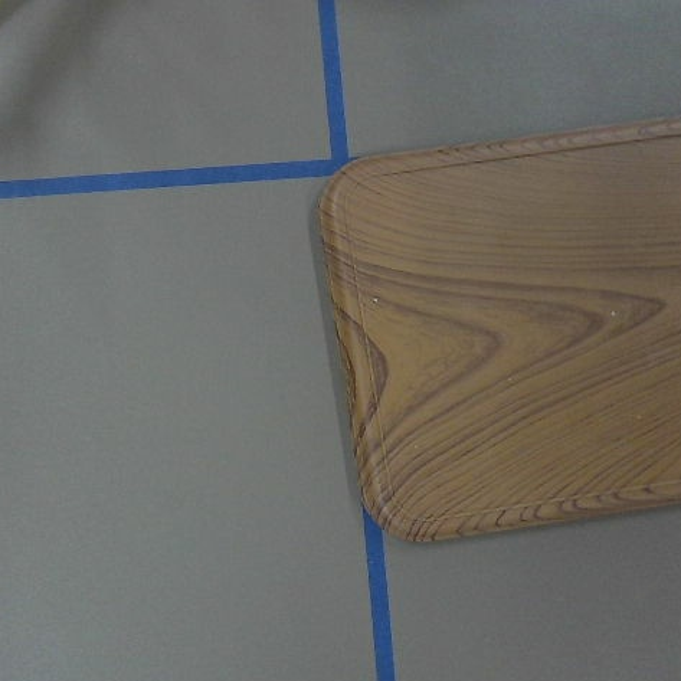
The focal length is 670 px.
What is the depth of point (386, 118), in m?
0.393
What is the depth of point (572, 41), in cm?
39.7
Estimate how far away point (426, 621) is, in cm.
37.2
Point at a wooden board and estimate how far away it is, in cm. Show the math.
Pixel: (516, 281)
Edge pixels: (507, 141), (556, 520)
Apparent span = √((556 - 507)² + (520 - 141)²) = 382 px
Actual span ≈ 21.3 cm
Depth = focal length × actual span / apparent span = 670 × 21.3 / 382 = 37.4 cm
